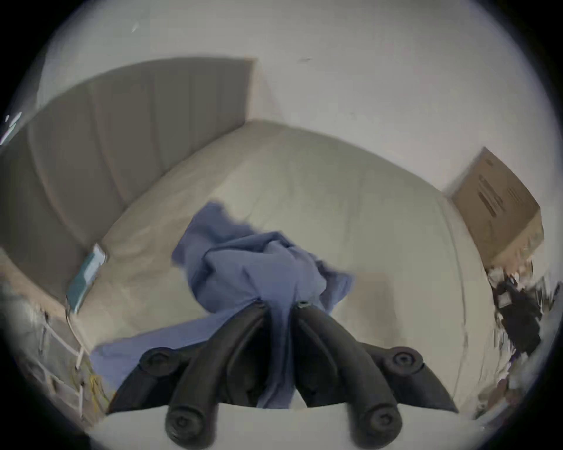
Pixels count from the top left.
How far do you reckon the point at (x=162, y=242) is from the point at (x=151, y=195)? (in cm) Approx. 16.8 cm
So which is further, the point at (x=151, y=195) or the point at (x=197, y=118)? The point at (x=197, y=118)
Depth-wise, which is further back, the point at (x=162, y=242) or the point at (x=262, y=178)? The point at (x=262, y=178)
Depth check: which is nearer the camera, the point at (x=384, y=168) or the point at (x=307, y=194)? The point at (x=307, y=194)
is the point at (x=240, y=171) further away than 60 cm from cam No
